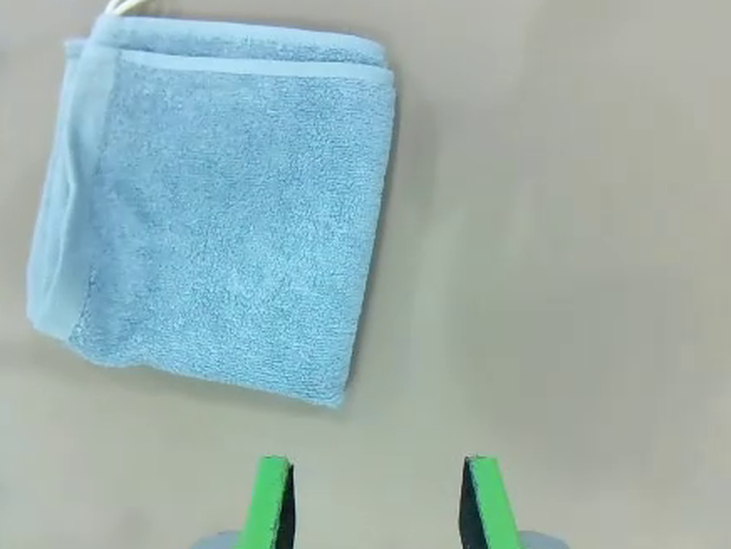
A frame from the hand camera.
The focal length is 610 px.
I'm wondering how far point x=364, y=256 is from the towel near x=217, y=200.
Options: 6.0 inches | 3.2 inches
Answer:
3.2 inches
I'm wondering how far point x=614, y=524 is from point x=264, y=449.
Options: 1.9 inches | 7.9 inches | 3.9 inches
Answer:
7.9 inches
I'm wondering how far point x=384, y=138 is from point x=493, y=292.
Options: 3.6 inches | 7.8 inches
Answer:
3.6 inches
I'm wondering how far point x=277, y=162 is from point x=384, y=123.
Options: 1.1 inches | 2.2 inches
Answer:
2.2 inches
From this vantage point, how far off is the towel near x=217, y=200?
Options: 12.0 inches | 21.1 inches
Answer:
12.0 inches
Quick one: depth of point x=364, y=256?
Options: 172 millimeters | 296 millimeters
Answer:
296 millimeters
